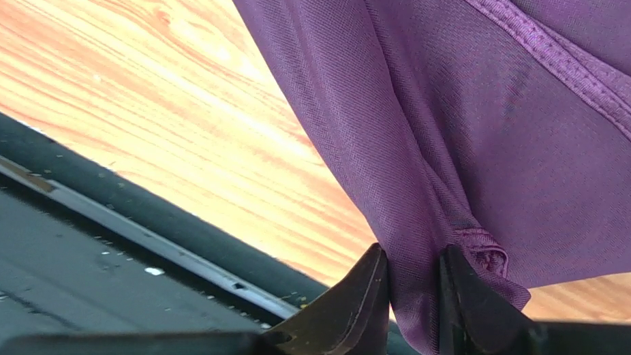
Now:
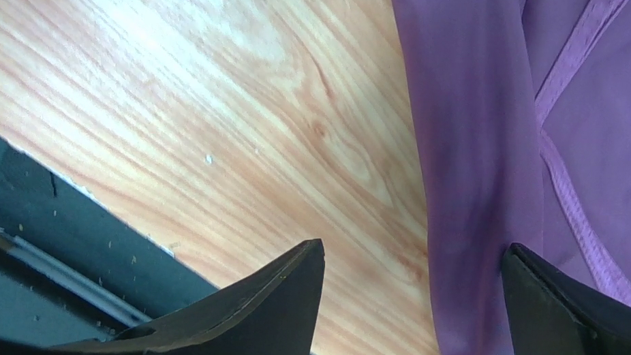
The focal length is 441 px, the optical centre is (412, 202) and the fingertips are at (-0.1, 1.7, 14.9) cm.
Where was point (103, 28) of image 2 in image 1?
out of view
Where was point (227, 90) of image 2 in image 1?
[77, 6]
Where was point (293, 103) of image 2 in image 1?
out of view
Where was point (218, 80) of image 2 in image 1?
out of view
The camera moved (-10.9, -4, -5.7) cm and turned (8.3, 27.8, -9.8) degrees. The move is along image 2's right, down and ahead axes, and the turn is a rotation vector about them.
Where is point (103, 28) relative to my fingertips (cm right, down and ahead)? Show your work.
In image 1: out of view, so can't triangulate
Depth by eye ~ 14.0 cm
Right of the camera ~ -10.0 cm
Down from the camera ~ -5.6 cm
Offset = (right, down, depth) - fingertips = (-10.0, -5.6, 14.0) - (-0.1, 1.7, 14.9) = (-9.9, -7.3, -0.9) cm
Between the fingers? no
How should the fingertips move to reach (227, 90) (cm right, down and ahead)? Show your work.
In image 1: (77, 6)
Lens distortion: small
Corrected for the turn = (77, 6) rotated by (-8.3, -27.8, 9.8) degrees = (-365, -148)
Disparity in x = -365 - 227 = -592 px
Pixels from centre = -365 - 412 = -777 px
Depth = (focal length * move right - pixels from centre * move ahead) / disparity = (441 * (-10.9) - (-777) * (-5.7)) / (-592) = (-4806.9 - 4428.9) / (-592) = -9235.8 / (-592) = 15.6 cm
Right of the camera = (x - centre x) * depth / focal length = (227 - 412) * 15.6 / 441 = -6.5 cm
Down from the camera = (y - centre y) * depth / focal length = (90 - 202) * 15.6 / 441 = -4.0 cm
Offset = (right, down, depth) - fingertips = (-6.5, -4.0, 15.6) - (-0.1, 1.7, 14.9) = (-6.4, -5.7, 0.7) cm
Between the fingers? no
